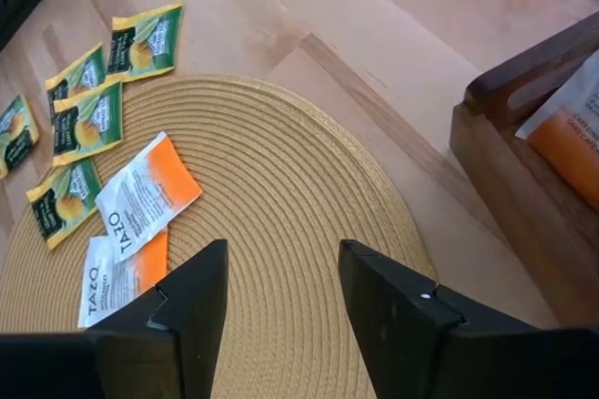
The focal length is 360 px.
Operator: State the gripper-frame displacement from the fingertips to the brown wooden compartment box at (558, 232).
Robot: right by 9.2 centimetres, up by 0.2 centimetres and forward by 1.4 centimetres
